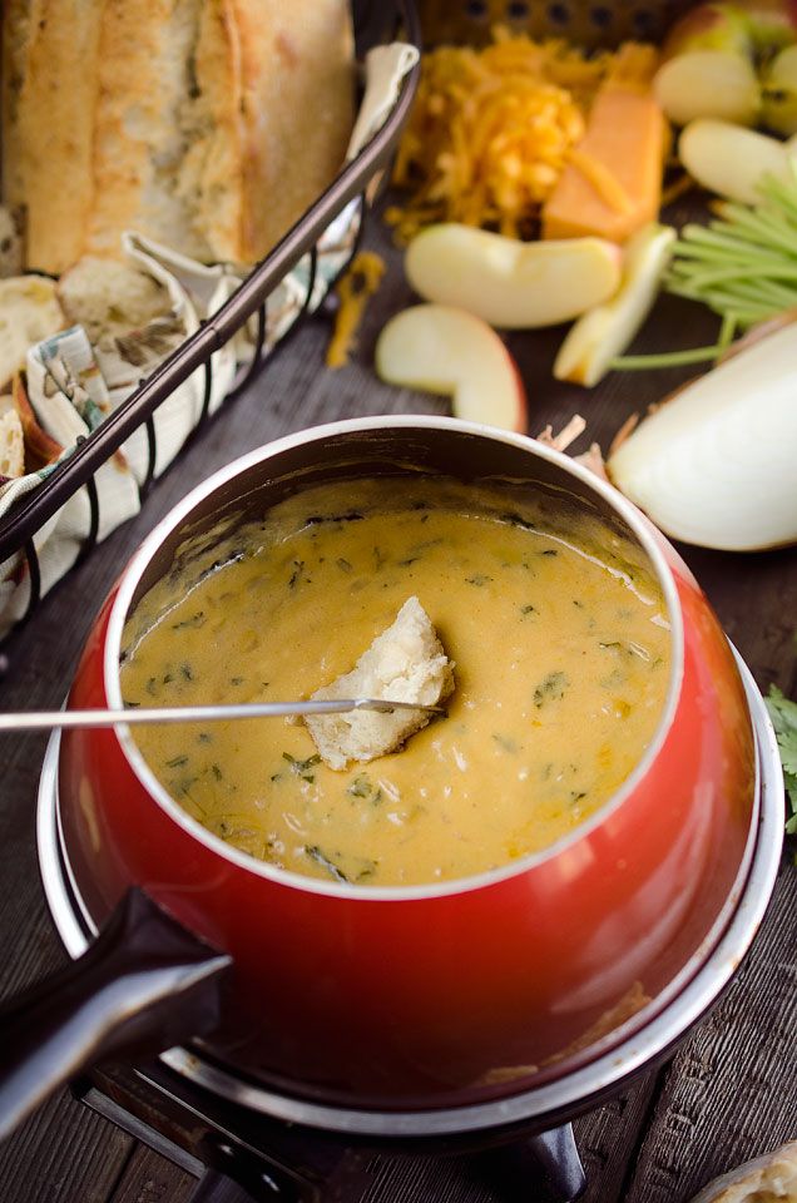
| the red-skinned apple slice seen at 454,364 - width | 2.9cm |
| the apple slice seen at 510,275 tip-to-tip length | 7.3cm |
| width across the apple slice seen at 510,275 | 3.0cm |
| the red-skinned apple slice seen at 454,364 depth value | 66.7cm |
